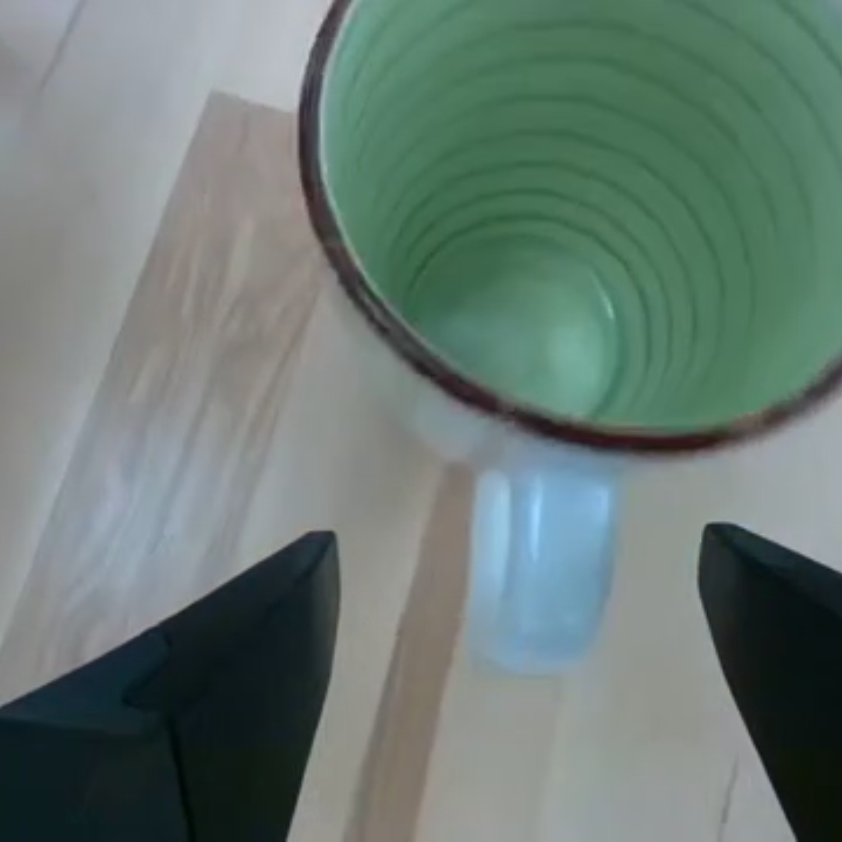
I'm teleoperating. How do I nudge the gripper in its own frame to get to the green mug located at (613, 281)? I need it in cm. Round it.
3 to the right; 3 up; 9 forward
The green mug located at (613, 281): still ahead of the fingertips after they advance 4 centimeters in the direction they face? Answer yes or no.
Yes.
